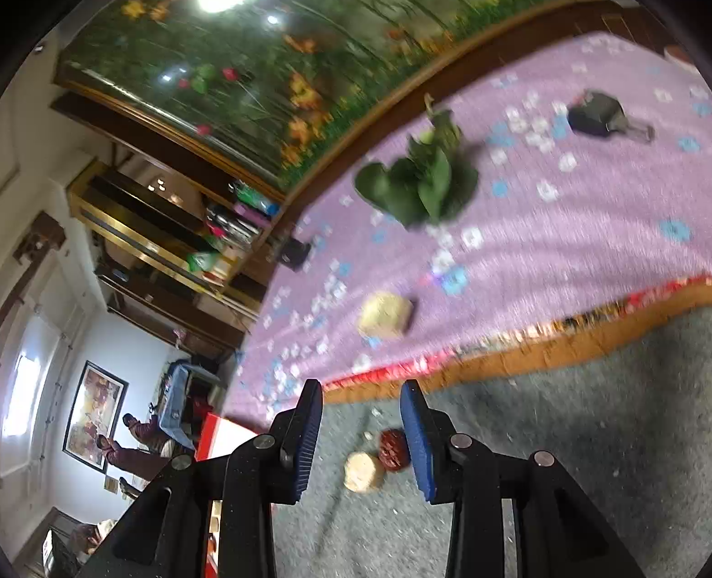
Q: distance between the spot at pixel (549, 264) and the red date at (394, 449), in inches? Roughly is fine. Write numbers in words. Answer: six inches
What's the camera's distance to the spot at pixel (385, 144), in inches? Roughly is fine. Write numbers in words. Answer: twenty-one inches
For this image, determine the depth of the spot at pixel (577, 269). (in inches) Roughly is fine. Write numbers in words. Answer: five inches
Please report the distance between the lens and the grey mat at (582, 449). (in inches) Roughly is fine. Write numbers in words. Answer: three inches
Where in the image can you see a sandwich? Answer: not in frame
